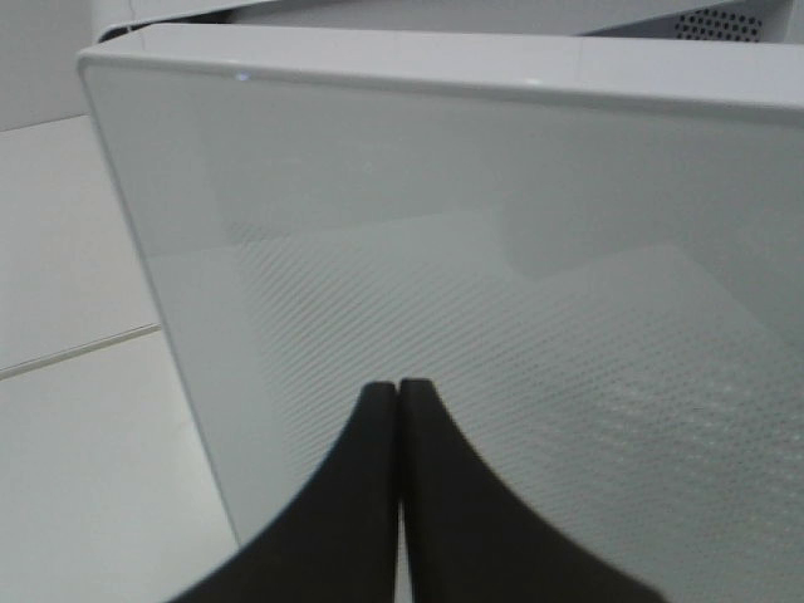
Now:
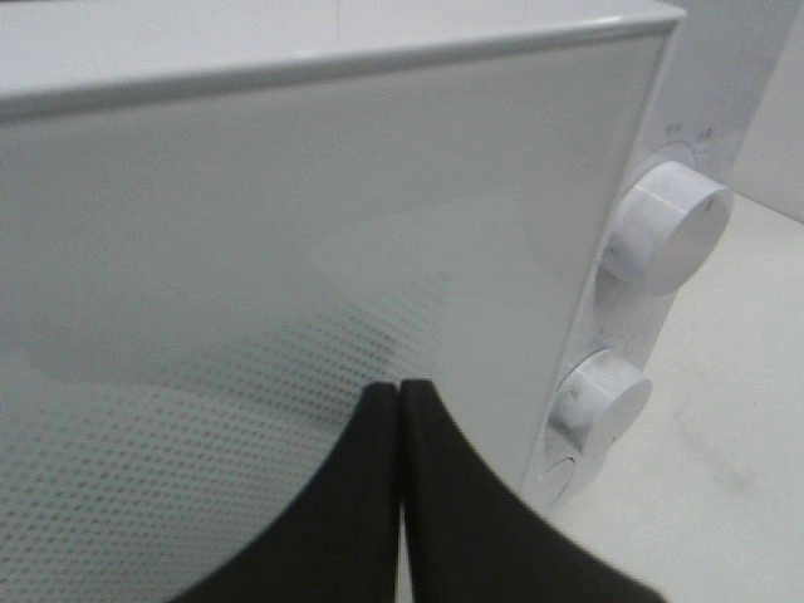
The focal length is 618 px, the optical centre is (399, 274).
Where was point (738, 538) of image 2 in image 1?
out of view
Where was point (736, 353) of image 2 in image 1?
out of view
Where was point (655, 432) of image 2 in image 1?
out of view
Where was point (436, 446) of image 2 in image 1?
on the gripper
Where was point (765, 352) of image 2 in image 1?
out of view
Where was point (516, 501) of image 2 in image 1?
on the gripper
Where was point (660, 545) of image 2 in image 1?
out of view
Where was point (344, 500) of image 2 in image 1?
on the gripper
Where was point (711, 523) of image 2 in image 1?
out of view
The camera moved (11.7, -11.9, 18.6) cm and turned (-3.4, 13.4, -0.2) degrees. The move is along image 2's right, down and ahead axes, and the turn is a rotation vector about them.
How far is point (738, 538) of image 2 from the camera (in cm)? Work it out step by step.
Same point in image 1: out of view, so can't triangulate
Depth ≈ 32.4 cm
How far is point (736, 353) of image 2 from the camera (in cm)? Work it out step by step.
Same point in image 1: out of view, so can't triangulate
Depth ≈ 43.0 cm
